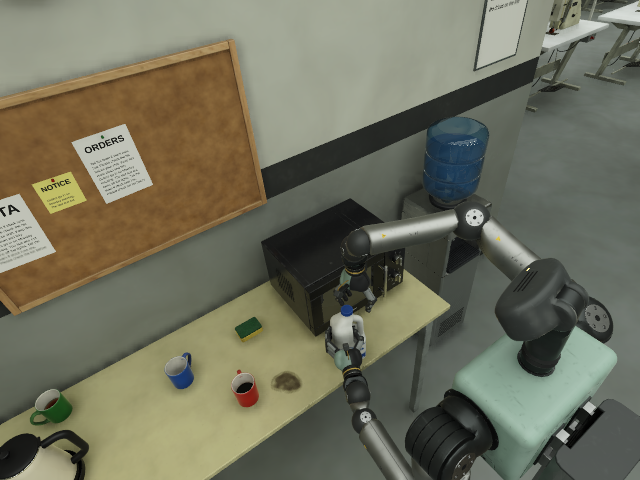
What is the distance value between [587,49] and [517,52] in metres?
5.700

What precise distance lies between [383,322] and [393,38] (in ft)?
3.652

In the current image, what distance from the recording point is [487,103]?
2147mm

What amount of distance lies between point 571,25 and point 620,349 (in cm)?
414.2

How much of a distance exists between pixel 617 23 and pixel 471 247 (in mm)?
4833

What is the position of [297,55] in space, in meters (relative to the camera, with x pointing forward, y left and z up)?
(1.371, 0.076, 0.627)

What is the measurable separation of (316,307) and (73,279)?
0.807m

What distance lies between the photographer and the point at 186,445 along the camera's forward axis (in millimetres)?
1301

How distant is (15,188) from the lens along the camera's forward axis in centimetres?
107.9

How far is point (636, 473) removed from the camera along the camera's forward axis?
75.76 inches

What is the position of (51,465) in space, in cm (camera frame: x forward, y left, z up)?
(114.7, 76.4, -64.2)

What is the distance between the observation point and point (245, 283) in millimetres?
1783

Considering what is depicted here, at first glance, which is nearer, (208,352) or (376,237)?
(376,237)

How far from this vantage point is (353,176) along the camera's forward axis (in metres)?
1.835

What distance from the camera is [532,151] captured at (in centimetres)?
418.5

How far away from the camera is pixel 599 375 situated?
0.782 metres

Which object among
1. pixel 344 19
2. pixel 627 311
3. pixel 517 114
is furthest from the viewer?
pixel 627 311

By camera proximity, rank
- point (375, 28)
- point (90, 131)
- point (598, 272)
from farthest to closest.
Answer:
point (598, 272)
point (375, 28)
point (90, 131)

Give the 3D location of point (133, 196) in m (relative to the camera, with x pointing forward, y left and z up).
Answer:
(1.276, 0.590, 0.138)

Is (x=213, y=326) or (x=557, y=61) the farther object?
(x=557, y=61)

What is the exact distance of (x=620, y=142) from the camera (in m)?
4.182

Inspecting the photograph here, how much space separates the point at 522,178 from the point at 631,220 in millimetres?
928

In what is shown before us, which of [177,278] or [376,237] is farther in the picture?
[177,278]
